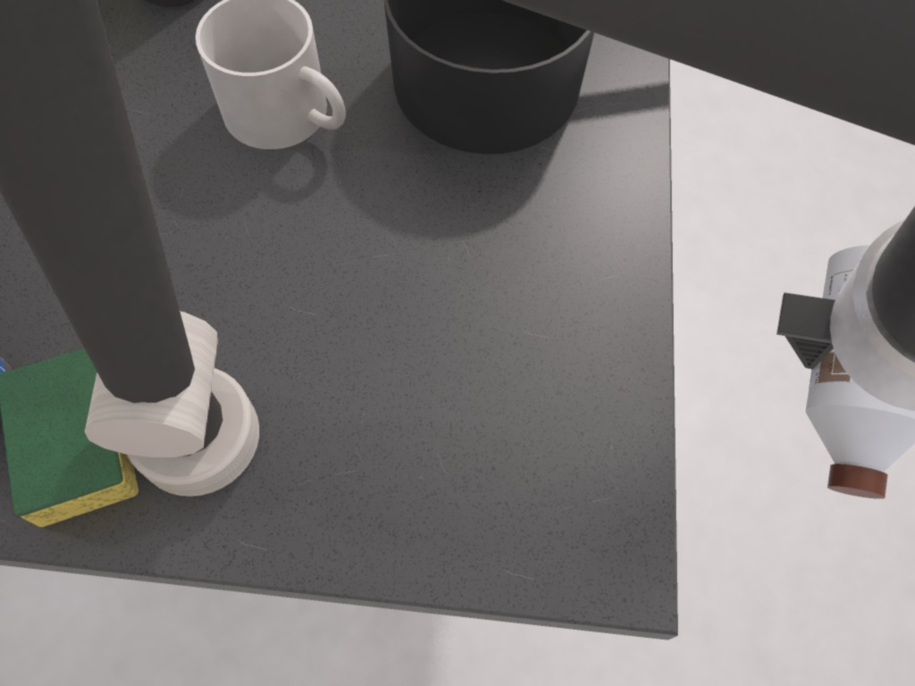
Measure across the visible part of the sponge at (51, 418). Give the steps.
Physical size ≈ 10.8 cm
Edges: (35, 362), (81, 514)
Size in the image = sqrt((81 - 35)^2 + (514 - 362)^2) = 159 px
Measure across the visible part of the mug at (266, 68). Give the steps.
Physical size ≈ 8.7 cm
Edges: (212, 90), (315, 50)
Size in the image = sqrt((315 - 212)^2 + (90 - 50)^2) = 110 px
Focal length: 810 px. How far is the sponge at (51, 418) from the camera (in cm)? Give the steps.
Distance from the camera = focal length * physical size / size in the image = 810 * 10.8 / 159 = 55.0 cm
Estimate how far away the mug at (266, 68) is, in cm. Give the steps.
Distance from the camera = focal length * physical size / size in the image = 810 * 8.7 / 110 = 64.1 cm
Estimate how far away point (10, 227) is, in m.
0.639
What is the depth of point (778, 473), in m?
1.399
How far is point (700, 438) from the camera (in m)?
1.426
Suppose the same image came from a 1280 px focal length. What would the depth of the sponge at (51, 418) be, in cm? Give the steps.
Distance from the camera = focal length * physical size / size in the image = 1280 * 10.8 / 159 = 86.9 cm
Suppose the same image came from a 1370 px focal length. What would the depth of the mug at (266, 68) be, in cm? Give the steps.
Distance from the camera = focal length * physical size / size in the image = 1370 * 8.7 / 110 = 108.4 cm
